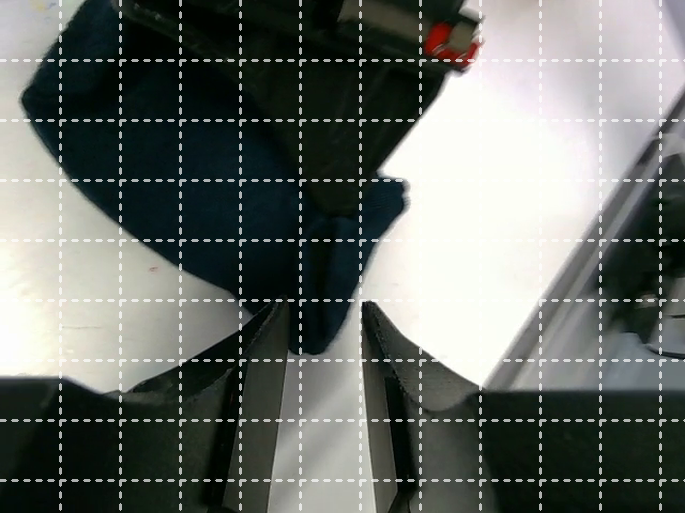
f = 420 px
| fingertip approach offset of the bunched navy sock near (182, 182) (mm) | 45 |
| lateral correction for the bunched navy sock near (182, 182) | left |
